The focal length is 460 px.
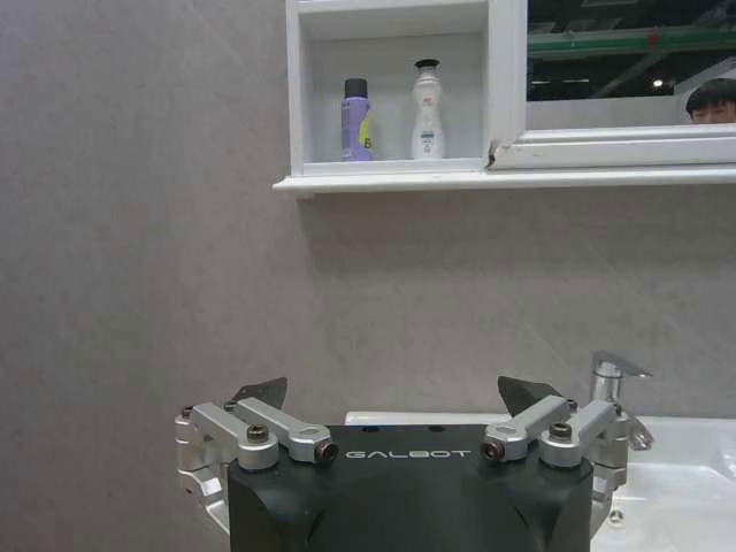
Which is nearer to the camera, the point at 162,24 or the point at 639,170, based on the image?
the point at 639,170

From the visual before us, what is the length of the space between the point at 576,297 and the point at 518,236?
0.134m

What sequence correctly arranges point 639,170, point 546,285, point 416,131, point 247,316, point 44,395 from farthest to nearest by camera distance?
point 44,395
point 247,316
point 546,285
point 416,131
point 639,170

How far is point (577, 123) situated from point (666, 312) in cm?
32.6

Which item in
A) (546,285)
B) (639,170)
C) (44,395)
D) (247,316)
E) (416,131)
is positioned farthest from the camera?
(44,395)

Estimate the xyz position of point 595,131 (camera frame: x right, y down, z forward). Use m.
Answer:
(0.282, -0.191, 0.564)

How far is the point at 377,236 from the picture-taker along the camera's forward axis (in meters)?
0.745

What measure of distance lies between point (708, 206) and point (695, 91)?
0.559 ft

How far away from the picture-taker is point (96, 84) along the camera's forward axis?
2.566 feet

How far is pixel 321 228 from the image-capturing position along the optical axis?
0.758 metres

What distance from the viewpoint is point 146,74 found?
0.769 metres

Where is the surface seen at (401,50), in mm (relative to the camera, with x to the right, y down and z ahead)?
(50, -370, 712)

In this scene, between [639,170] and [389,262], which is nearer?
[639,170]

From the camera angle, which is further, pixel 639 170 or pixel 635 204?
pixel 635 204

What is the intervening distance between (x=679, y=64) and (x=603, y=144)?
0.370 feet

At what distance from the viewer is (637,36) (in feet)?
1.480

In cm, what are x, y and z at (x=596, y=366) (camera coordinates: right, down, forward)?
(32.8, 12.1, 65.5)

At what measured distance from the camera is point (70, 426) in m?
0.871

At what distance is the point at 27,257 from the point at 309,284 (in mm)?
545

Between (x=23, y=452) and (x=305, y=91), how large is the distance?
0.887m

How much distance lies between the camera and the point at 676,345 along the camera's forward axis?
71.2cm

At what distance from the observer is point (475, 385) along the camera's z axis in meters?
0.754

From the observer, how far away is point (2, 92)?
0.801 metres
